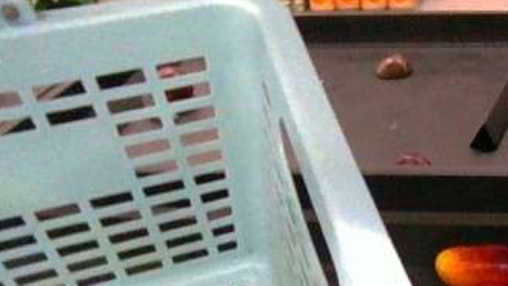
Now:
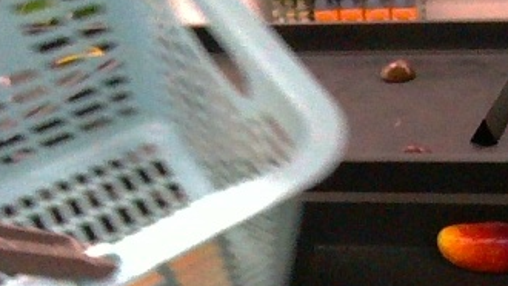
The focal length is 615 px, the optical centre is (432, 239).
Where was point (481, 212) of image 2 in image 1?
[481, 232]
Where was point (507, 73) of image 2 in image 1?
[507, 69]
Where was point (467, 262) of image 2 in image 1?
out of view
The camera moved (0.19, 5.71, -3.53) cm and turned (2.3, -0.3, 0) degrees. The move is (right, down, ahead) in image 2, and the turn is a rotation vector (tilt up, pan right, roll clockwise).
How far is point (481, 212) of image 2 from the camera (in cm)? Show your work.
In image 1: (481, 232)
Lens distortion: small
Corrected for the turn = (481, 232) rotated by (-2.3, 0.3, 0) degrees = (484, 257)
Parallax in y = 257 - 212 = 45 px
Pixels from centre = 257 - 239 = 18 px
Depth = (focal length * move down - pixels from centre * move ahead) / parallax = (615 * 5.71 - 18 * (-3.53)) / 45 = (3511.65 - (-63.54)) / 45 = 3575.19 / 45 = 79.4 cm
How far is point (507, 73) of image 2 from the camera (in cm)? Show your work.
In image 1: (507, 69)
Lens distortion: small
Corrected for the turn = (507, 69) rotated by (-2.3, 0.3, 0) degrees = (509, 95)
Parallax in y = 95 - 73 = 22 px
Pixels from centre = 95 - 239 = -144 px
Depth = (focal length * move down - pixels from centre * move ahead) / parallax = (615 * 5.71 - (-144) * (-3.53)) / 22 = (3511.65 - 508.32) / 22 = 3003.33 / 22 = 136.5 cm
